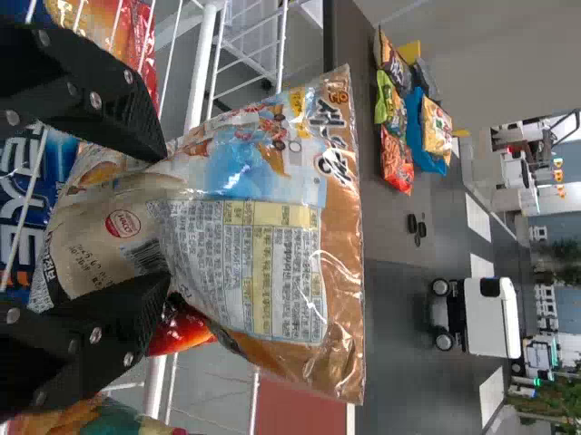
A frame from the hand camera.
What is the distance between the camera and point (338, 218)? 0.161 m
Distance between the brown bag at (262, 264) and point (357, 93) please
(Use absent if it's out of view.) 0.935 m
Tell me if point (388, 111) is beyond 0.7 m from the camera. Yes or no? Yes
